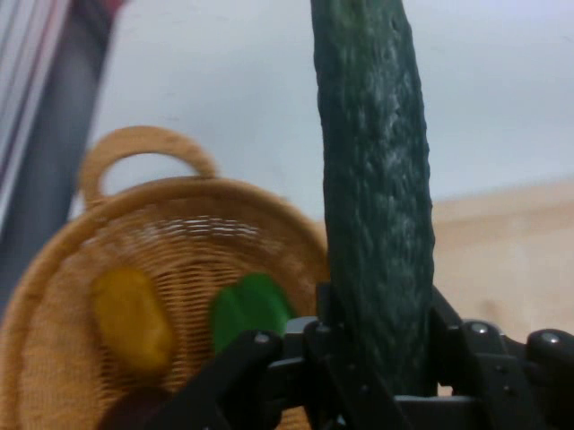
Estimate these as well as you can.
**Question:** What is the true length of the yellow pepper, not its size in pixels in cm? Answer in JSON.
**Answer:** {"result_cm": 8.6}

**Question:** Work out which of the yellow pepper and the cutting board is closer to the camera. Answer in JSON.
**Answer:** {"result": "yellow pepper"}

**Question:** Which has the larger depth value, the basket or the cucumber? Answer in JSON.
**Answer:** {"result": "basket"}

